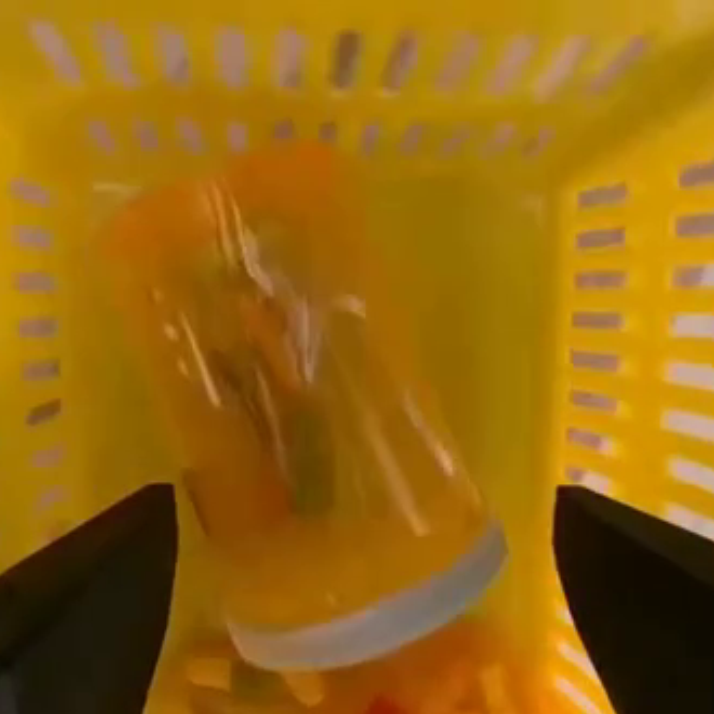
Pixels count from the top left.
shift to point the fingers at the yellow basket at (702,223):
0.044 metres to the right / 0.043 metres up.
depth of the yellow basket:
0.097 metres.
